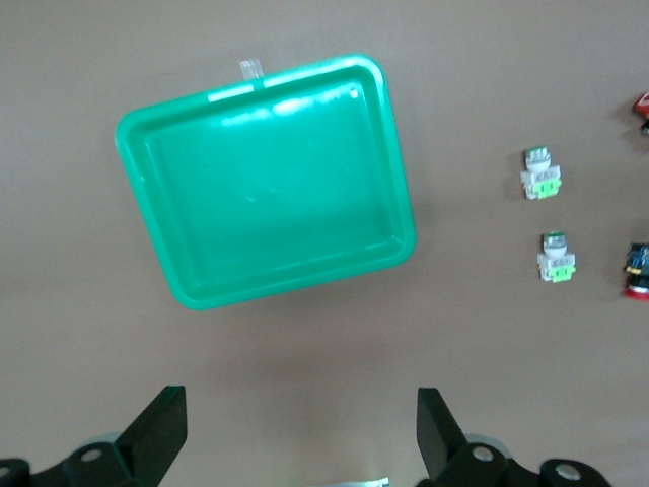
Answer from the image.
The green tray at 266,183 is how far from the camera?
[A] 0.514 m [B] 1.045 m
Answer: A
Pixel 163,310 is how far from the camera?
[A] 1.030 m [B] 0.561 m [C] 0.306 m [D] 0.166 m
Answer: B
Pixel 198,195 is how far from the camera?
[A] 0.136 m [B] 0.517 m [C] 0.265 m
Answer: B
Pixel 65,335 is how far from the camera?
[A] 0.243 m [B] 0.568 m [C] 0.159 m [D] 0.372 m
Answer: B
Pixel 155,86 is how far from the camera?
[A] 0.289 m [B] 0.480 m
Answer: B
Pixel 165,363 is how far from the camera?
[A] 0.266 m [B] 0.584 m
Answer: B
